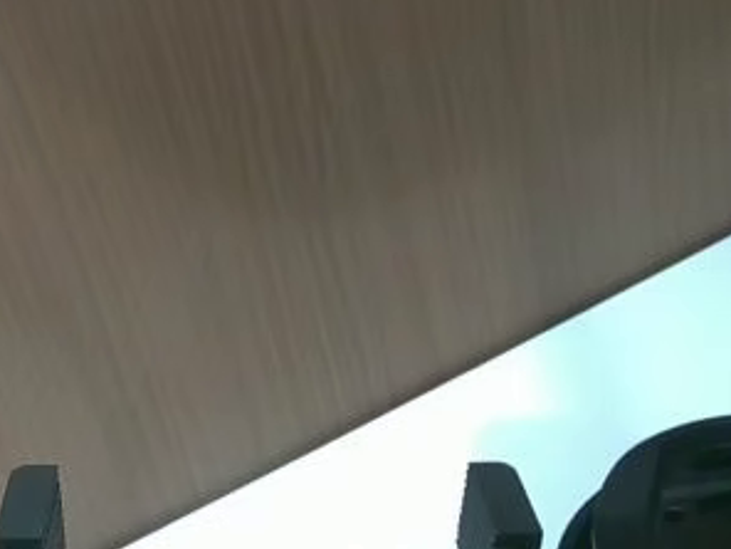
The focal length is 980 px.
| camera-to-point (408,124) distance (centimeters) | 43 |
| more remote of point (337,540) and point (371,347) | point (371,347) |
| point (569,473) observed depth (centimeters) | 40 |
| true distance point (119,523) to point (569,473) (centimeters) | 19 |
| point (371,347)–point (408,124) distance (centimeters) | 10 |
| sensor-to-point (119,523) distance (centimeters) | 41 |
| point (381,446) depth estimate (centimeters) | 45 |
